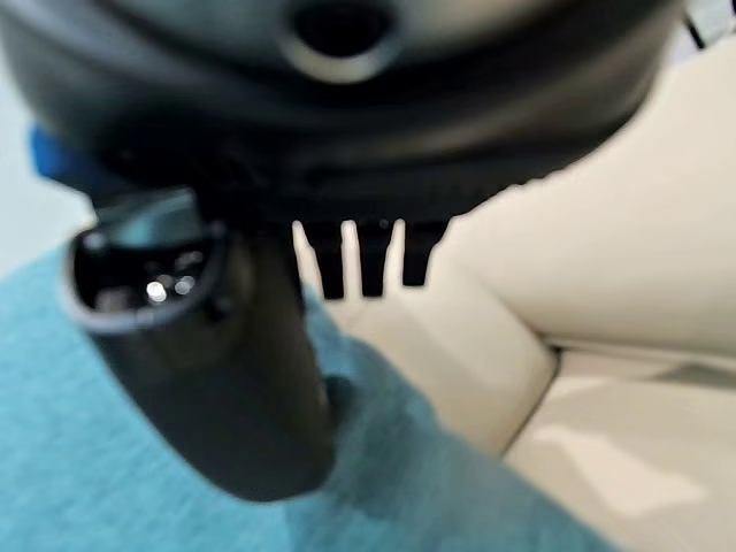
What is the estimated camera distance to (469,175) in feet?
0.18

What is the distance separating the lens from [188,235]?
6.1cm

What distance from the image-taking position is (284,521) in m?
0.14

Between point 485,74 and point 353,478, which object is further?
point 353,478

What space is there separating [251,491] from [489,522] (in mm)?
118

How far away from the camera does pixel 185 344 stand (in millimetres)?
61

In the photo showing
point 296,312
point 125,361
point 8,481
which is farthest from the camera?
point 8,481

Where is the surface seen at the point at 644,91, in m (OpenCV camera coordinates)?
(0.040, -0.028, 0.050)

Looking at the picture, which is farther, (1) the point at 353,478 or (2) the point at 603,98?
(1) the point at 353,478

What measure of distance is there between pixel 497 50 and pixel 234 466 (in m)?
0.10

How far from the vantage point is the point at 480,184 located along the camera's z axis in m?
0.06

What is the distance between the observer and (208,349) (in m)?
0.06

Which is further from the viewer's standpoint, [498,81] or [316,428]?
[316,428]

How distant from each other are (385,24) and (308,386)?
0.07 metres

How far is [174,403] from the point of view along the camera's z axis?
68 millimetres

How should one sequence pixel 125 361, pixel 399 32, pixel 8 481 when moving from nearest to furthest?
pixel 399 32, pixel 125 361, pixel 8 481

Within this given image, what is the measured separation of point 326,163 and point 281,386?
0.164 feet

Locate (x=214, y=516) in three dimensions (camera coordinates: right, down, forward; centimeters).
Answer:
(-6.0, 9.1, 13.7)

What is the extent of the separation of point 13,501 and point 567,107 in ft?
0.74

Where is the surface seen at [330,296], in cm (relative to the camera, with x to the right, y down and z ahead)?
(-1.5, 0.3, 13.9)

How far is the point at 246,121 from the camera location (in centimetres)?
4.5

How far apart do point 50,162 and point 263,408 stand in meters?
0.06

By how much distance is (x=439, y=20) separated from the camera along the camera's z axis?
0.122ft
